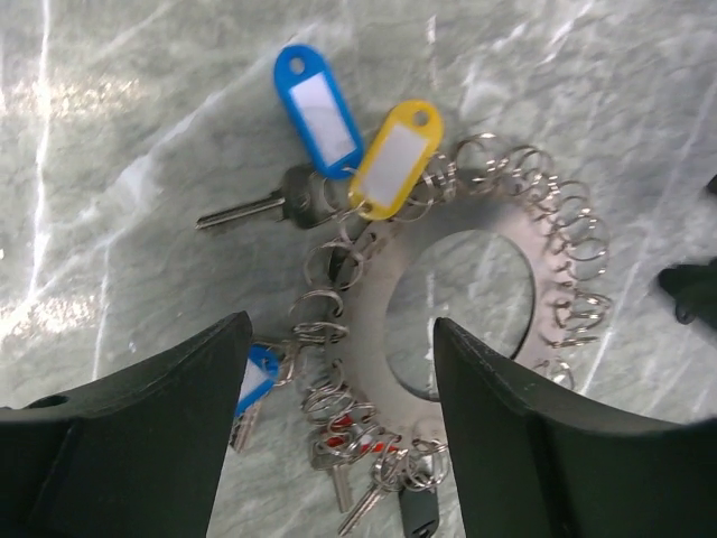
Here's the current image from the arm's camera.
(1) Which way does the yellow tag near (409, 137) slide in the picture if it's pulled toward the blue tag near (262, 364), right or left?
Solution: Left.
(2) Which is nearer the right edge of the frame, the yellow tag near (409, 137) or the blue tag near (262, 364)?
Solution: The yellow tag.
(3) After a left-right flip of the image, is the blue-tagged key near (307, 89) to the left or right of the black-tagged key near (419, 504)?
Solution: Right.
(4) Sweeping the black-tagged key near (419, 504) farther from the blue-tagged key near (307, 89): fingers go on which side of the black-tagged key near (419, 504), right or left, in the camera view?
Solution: Left.
